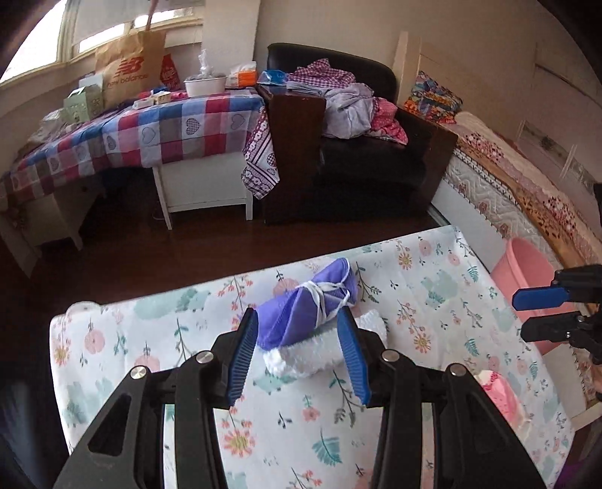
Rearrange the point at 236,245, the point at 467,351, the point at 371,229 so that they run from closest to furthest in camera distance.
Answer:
the point at 467,351 → the point at 236,245 → the point at 371,229

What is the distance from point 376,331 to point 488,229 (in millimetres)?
1065

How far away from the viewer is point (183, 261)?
801 millimetres

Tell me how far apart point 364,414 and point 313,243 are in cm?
83.0

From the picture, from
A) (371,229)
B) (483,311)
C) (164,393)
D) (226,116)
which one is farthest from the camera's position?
(371,229)

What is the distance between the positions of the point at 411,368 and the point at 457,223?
1244 mm

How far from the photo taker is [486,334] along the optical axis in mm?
187

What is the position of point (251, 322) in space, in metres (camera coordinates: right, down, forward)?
(-0.023, 0.032, 0.107)

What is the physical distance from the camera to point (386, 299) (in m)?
0.207

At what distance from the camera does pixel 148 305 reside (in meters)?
0.157

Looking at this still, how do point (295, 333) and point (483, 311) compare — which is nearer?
point (295, 333)

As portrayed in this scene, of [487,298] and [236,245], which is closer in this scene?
[487,298]

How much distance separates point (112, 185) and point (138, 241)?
1.874 ft

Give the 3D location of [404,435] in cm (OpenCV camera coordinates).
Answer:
(2.7, 4.7, 4.2)

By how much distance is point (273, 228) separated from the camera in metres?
0.976

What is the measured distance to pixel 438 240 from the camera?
0.886ft

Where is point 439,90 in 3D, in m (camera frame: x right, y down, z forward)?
(0.933, -1.095, 1.032)

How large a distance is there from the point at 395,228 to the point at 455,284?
36.13 inches

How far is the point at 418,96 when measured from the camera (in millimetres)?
1090

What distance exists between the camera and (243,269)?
824mm

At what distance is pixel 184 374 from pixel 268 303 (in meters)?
0.107

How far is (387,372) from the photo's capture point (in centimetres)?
7.2

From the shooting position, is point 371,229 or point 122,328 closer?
point 122,328
